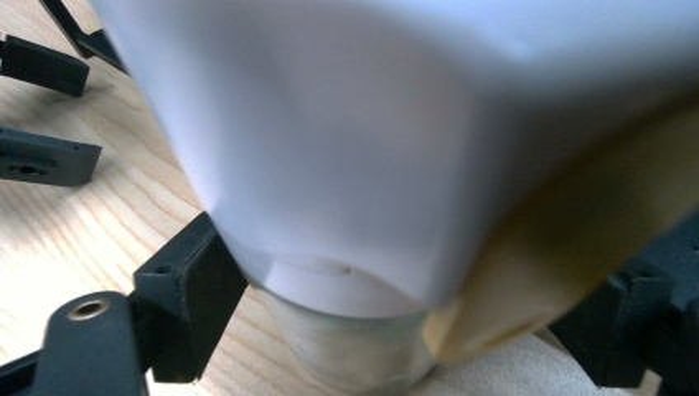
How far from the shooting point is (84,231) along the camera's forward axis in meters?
0.150

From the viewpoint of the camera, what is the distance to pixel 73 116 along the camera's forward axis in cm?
20.1

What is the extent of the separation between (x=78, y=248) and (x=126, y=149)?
0.059 m

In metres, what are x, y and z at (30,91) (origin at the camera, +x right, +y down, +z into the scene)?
(-0.194, -0.065, 0.217)

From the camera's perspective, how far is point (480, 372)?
9.2cm

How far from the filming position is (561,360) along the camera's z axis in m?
0.091

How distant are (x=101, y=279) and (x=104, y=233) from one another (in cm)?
2.3

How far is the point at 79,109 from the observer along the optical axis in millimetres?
205

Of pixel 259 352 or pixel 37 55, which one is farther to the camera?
pixel 37 55

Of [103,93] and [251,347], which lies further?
[103,93]

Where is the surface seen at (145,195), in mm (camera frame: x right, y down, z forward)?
(-92, -1, 162)

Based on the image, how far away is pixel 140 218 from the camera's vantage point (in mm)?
154

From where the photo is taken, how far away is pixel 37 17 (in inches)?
11.07

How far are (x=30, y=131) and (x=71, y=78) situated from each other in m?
0.037

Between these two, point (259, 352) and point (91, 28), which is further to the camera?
point (91, 28)

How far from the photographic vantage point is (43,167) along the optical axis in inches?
5.55

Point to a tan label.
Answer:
(562, 248)

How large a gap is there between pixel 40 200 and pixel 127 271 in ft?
0.212
